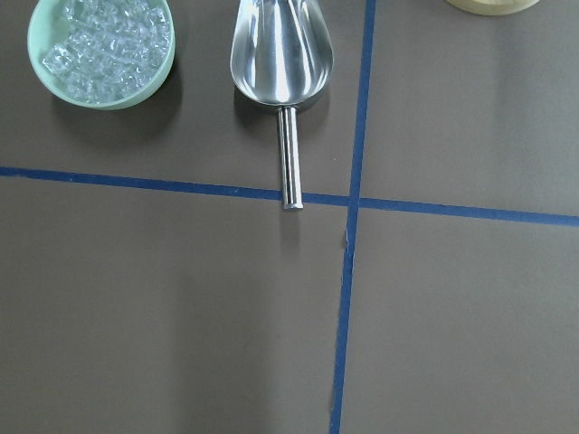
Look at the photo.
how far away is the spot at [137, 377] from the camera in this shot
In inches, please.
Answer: 16.0 inches.
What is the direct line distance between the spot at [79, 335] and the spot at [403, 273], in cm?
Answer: 32.3 centimetres.
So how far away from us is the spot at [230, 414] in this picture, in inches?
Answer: 15.8 inches.
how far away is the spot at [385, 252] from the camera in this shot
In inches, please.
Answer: 16.1 inches.
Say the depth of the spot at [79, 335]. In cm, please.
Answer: 41.2 centimetres.
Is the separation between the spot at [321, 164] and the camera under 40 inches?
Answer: Yes.
